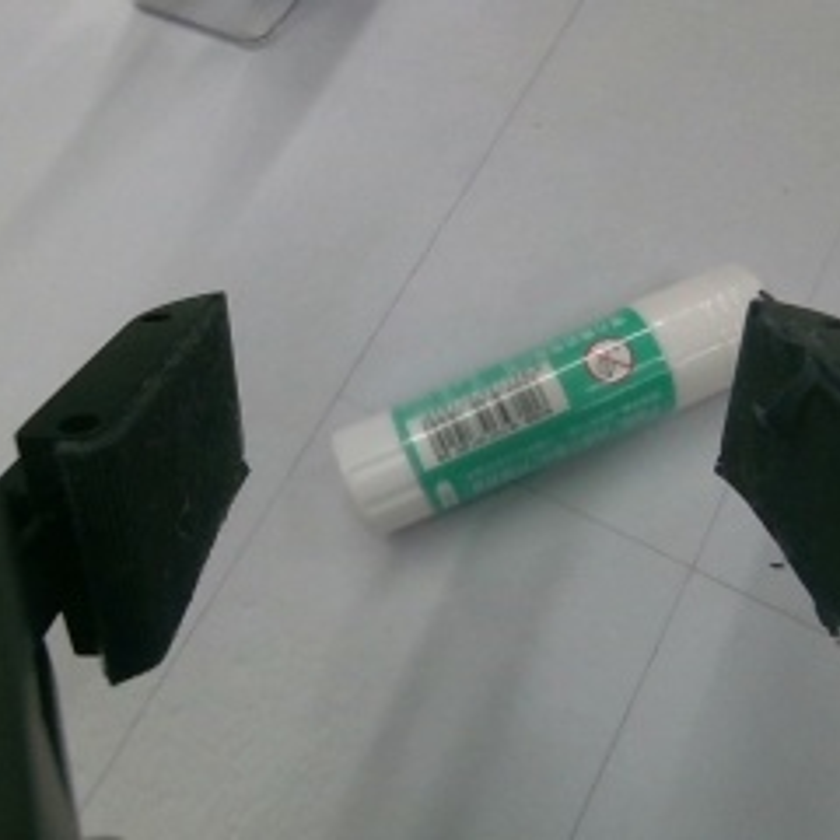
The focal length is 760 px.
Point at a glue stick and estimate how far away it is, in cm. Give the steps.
Position in the image: (642, 362)
Endpoints: (536, 347), (581, 450)
Span in pixels = √((581 - 536)² + (450 - 347)²) = 112 px
Physical span ≈ 2.4 cm
Depth = focal length × physical span / span in pixels = 760 × 2.4 / 112 = 16.3 cm
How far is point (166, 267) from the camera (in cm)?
21.2
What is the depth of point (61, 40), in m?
0.253
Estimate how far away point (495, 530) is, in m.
0.173
